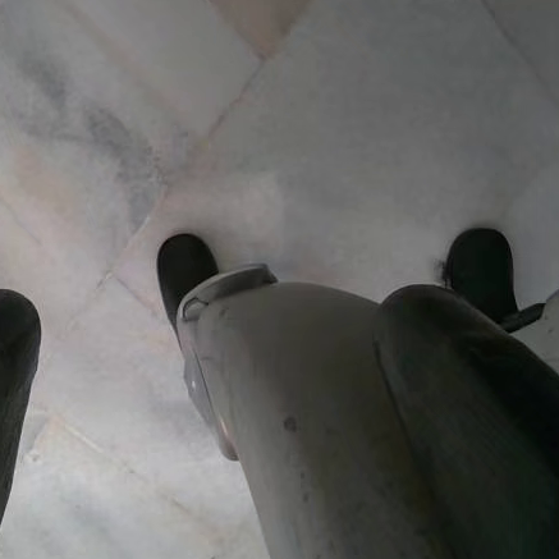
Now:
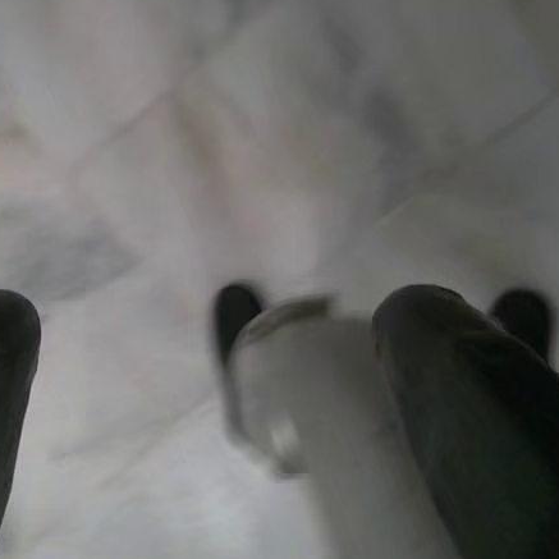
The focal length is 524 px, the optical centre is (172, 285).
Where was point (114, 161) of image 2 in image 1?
out of view
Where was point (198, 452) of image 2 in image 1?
[46, 491]
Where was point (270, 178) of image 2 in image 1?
[22, 225]
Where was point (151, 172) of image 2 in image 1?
out of view
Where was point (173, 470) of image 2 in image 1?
[29, 513]
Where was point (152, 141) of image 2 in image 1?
out of view
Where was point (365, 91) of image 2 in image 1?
[81, 116]
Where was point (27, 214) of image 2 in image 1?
out of view
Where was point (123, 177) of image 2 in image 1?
out of view
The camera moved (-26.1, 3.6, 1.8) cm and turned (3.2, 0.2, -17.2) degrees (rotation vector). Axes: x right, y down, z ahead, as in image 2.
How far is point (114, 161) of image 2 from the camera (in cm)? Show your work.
Match in image 1: out of view, so can't triangulate
Depth by eye ≈ 59.9 cm
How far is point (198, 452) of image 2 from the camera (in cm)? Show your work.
Match in image 1: (46, 491)
Lens distortion: small
Corrected for the turn = (46, 491) rotated by (-3.2, -0.2, 17.2) degrees = (-20, 477)
Parallax in x = -20 − 198 = -218 px
Pixels from centre = -20 − 172 = -192 px
Depth = (focal length × move right − pixels from centre × move ahead) ÷ parallax = (524 × (-26.1) − (-192) × 1.8) ÷ (-218) = (-13676.4 − (-345.6)) ÷ (-218) = -13330.8 ÷ (-218) = 61.2 cm
